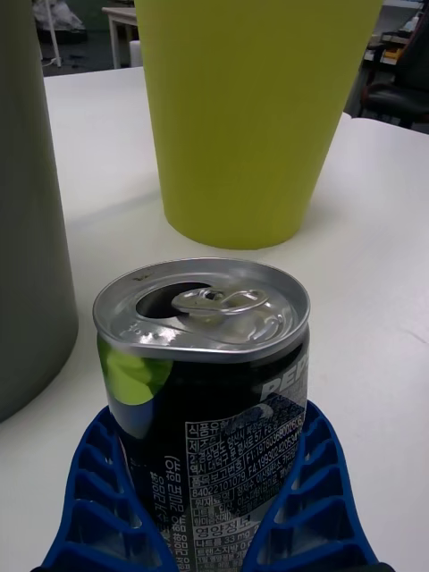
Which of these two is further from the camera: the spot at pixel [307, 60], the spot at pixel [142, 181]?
spot at pixel [142, 181]

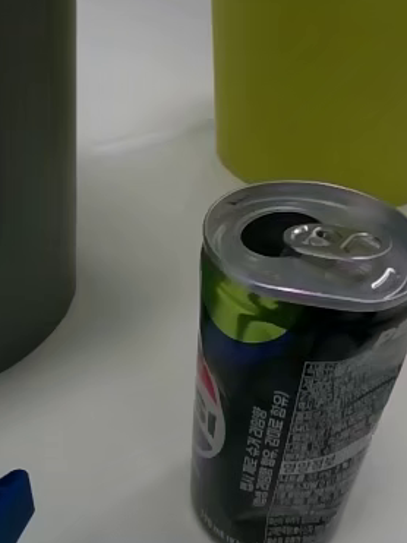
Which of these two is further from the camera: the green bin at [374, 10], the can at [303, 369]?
green bin

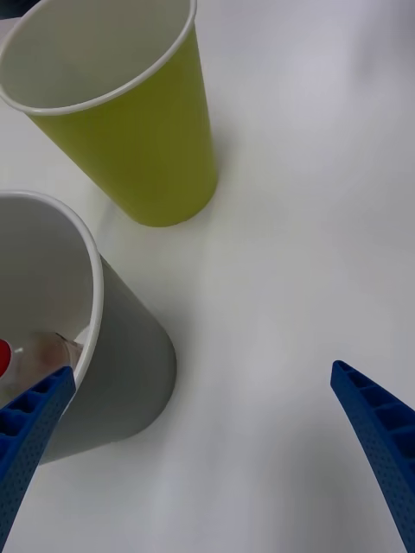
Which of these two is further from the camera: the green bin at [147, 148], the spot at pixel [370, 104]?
spot at pixel [370, 104]

